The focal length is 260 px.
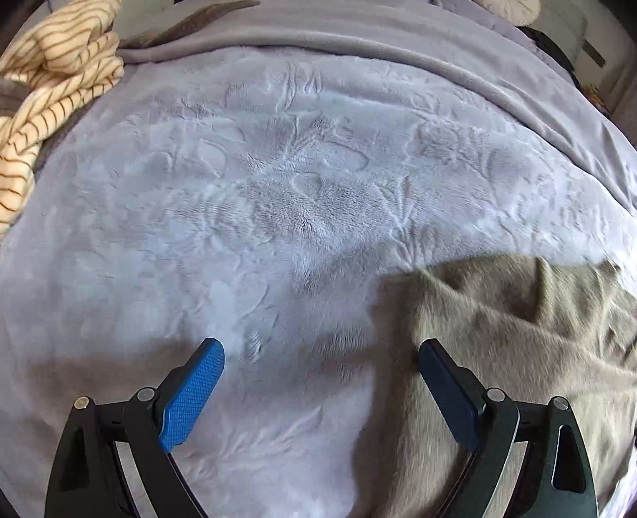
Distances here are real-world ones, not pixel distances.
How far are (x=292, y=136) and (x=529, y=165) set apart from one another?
181 millimetres

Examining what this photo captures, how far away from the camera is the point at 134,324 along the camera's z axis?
115 millimetres

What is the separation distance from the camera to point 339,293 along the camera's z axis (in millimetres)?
130

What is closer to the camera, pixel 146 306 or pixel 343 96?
pixel 146 306

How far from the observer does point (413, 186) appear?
0.144 meters

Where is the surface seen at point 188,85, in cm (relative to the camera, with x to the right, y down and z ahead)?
(-12.6, -17.1, 18.6)

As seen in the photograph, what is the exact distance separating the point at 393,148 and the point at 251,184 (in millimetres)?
93

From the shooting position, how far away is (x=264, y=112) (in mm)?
167

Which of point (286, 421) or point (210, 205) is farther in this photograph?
point (210, 205)

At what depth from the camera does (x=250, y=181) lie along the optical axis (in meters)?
0.148

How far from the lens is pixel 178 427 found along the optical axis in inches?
2.42

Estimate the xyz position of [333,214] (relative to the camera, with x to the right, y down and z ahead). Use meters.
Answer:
(0.008, -0.025, 0.141)

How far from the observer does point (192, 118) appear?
0.550 ft

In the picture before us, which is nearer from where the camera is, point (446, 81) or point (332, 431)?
point (332, 431)

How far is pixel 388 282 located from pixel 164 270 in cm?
12.4

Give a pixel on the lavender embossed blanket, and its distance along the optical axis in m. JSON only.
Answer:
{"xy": [276, 184], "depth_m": 0.147}

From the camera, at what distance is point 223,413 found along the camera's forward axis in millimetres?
105

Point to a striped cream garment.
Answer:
(39, 109)

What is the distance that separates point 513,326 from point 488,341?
18 millimetres
